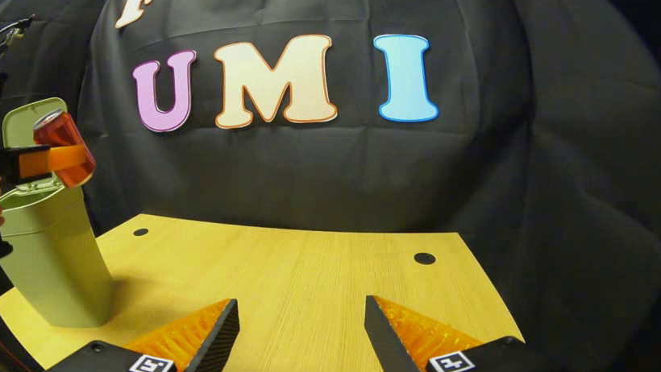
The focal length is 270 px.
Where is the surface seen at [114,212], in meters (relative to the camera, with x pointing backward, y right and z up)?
(-0.862, -0.929, -0.107)

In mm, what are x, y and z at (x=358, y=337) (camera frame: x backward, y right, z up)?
(-355, 53, -269)

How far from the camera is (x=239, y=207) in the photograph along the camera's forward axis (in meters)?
0.803

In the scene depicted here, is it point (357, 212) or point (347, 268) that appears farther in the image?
point (357, 212)

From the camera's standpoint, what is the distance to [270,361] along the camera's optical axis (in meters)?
0.293

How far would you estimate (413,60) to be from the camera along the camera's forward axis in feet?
2.131

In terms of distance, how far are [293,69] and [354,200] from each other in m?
0.458

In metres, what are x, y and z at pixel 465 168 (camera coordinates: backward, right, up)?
(-0.722, 0.405, 0.066)

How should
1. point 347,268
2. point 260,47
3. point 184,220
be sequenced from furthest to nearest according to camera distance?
point 184,220
point 260,47
point 347,268

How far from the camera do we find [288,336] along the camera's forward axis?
0.351m

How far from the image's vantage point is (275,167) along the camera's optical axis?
75.9cm

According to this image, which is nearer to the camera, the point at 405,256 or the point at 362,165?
the point at 405,256

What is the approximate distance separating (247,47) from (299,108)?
0.277 metres

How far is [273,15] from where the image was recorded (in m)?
0.642

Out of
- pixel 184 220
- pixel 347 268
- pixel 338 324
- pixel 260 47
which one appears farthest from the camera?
pixel 184 220

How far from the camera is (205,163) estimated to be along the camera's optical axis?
770 mm

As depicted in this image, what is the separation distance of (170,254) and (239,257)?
191 mm

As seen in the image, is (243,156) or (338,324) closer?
(338,324)

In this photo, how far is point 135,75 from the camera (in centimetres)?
68.6

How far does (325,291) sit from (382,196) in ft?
1.230

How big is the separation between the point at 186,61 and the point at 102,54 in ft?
1.696

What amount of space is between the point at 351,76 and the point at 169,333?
73.6 centimetres

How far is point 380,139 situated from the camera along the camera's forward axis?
715 mm
